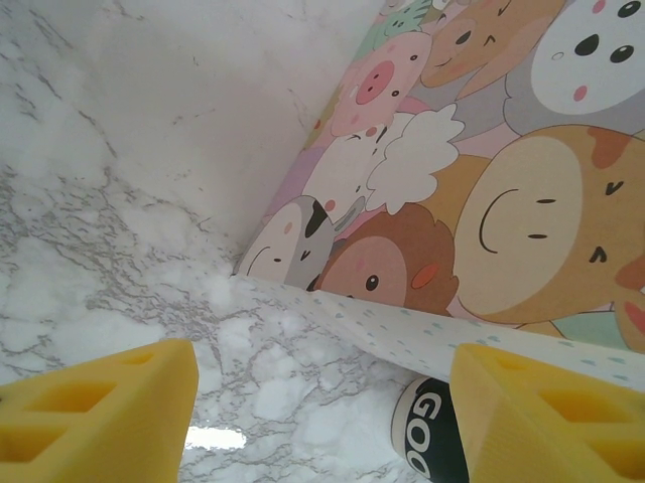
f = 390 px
What depth would a depth sensor at the camera report for the spot at pixel (345, 378)? Reply in plain English. The distance between the camera and the spot at pixel (345, 378) comes out to 24.2 cm.
What depth would a depth sensor at the camera report for the spot at pixel (364, 228)? Reply in plain English. The distance between the camera and the spot at pixel (364, 228) comes out to 14.1 cm.
What depth would a depth sensor at the camera report for the spot at pixel (629, 96)? Reply in plain English. The distance between the camera and the spot at pixel (629, 96) comes out to 9.6 cm.
What depth would a depth sensor at the camera report for the spot at pixel (557, 142)? Reply in plain English. The distance between the camera and the spot at pixel (557, 142) comes out to 10.4 cm.
What depth would a depth sensor at the camera report for the spot at pixel (81, 299)? Reply in plain English. The distance between the camera and the spot at pixel (81, 299) comes out to 14.9 cm.
What depth would a depth sensor at the camera report for the spot at pixel (121, 346)? Reply in plain English. The distance between the camera and the spot at pixel (121, 346) comes out to 15.9 cm.
Give me the depth of the spot at pixel (179, 59). Reply in plain English. From the viewpoint of this photo, the spot at pixel (179, 59) is 16.8 cm away.
